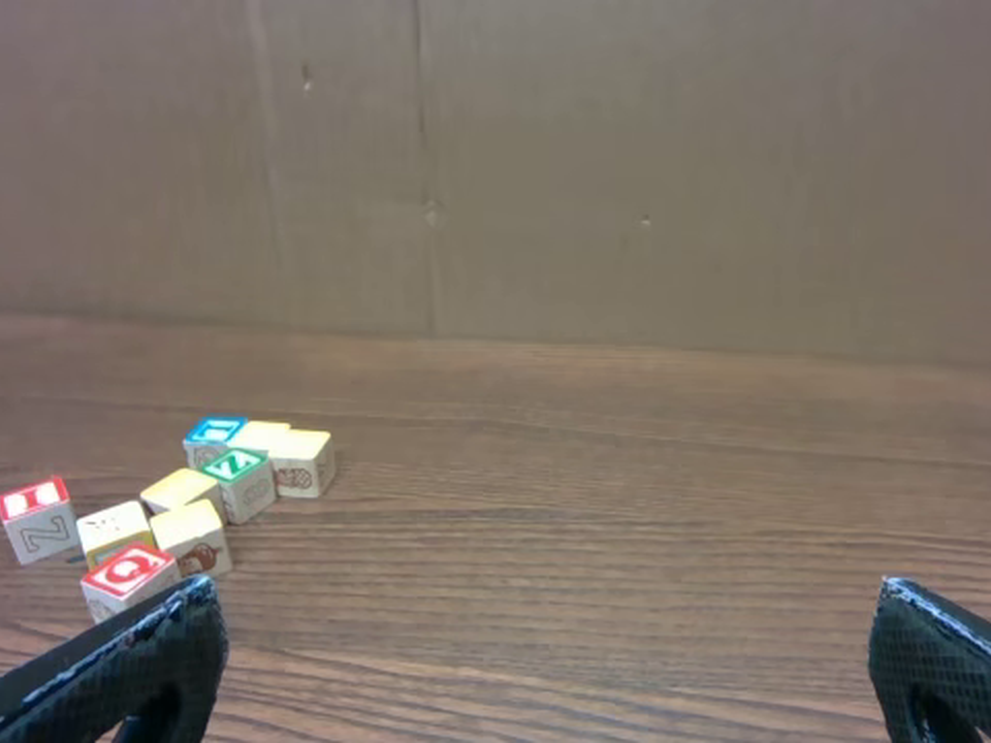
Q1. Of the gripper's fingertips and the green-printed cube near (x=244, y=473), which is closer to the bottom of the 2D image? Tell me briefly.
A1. The gripper's fingertips are closer to the bottom edge than the green-printed cube near (x=244, y=473).

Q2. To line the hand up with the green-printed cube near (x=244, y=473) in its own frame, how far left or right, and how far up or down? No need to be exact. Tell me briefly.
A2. Move the gripper 177 mm left and 147 mm down.

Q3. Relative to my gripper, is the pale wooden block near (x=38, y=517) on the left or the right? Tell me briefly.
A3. I'm going with left.

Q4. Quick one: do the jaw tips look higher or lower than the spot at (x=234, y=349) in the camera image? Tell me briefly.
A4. In the camera image, the jaw tips appear lower than the spot at (x=234, y=349).

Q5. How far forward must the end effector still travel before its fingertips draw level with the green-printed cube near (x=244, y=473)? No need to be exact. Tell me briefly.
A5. About 257 mm.

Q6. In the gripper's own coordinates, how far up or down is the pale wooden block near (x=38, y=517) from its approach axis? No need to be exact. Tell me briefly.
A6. It's 150 mm down in the gripper's frame.

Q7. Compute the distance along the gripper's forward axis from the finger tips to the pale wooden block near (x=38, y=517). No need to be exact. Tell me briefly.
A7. Looks like 218 mm.

